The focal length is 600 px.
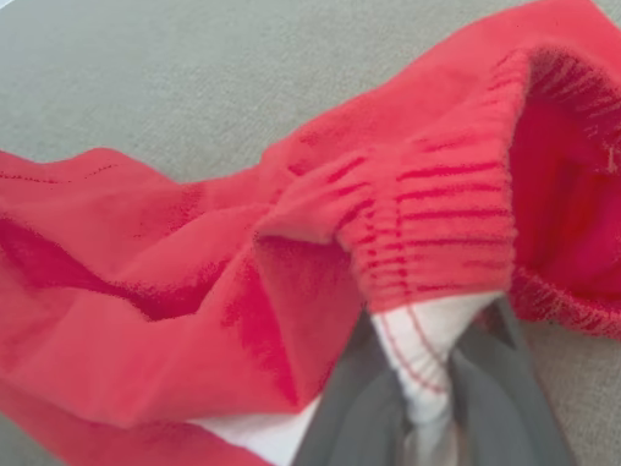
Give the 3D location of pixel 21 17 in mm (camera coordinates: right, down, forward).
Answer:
(-225, -172, 540)

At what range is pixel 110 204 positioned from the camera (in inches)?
9.51

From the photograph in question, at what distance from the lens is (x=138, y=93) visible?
37.0 cm

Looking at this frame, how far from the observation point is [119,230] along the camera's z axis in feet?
0.773

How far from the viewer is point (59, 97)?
1.312ft

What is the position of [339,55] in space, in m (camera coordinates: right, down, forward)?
(0.016, -0.097, 0.333)

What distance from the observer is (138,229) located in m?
0.238

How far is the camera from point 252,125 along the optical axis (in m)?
0.310

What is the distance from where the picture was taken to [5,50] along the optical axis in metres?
0.487

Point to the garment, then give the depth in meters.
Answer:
[185, 279], 0.204 meters

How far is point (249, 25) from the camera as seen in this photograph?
39.3 cm
